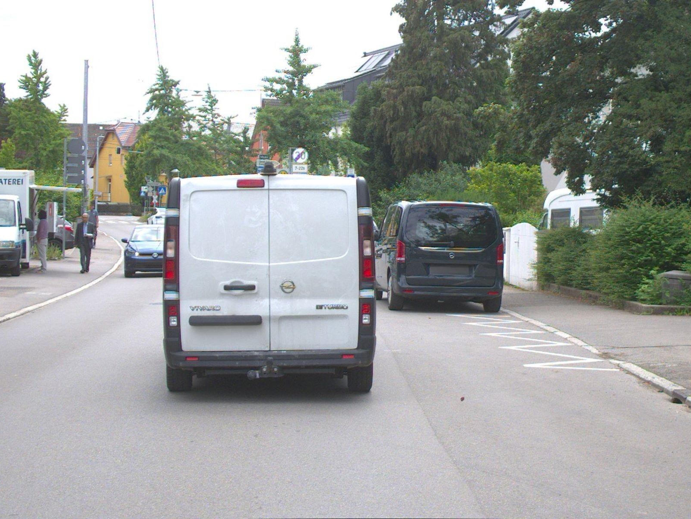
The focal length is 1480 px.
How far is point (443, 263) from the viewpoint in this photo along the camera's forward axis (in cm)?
2413

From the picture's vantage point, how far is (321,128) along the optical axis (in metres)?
57.6

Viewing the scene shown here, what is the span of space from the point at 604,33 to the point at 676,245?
596cm

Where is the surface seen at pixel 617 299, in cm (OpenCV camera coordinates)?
(459, 66, 2492)

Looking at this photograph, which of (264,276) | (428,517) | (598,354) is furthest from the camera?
(598,354)

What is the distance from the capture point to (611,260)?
85.9 ft

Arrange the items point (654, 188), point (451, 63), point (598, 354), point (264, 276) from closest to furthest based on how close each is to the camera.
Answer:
point (264, 276) < point (598, 354) < point (654, 188) < point (451, 63)

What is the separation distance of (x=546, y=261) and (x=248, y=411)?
820 inches

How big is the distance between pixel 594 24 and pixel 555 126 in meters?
2.34

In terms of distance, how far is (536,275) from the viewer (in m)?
33.9

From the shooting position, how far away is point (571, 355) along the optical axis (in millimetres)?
17818

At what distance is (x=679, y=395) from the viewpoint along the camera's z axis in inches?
556

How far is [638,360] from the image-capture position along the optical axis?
681 inches

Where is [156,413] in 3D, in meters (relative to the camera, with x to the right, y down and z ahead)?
(-1.50, 1.21, 11.78)

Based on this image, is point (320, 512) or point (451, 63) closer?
point (320, 512)

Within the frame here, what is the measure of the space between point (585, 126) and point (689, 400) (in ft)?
50.8

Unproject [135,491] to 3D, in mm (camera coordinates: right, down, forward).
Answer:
(-1210, 1325, 8553)

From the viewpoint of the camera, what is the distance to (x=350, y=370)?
12105 millimetres

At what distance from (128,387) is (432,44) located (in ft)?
156

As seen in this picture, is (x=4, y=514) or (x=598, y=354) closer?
(x=4, y=514)

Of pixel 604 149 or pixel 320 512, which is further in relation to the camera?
pixel 604 149

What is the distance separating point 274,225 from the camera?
12.2 meters

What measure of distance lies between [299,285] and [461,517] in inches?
184
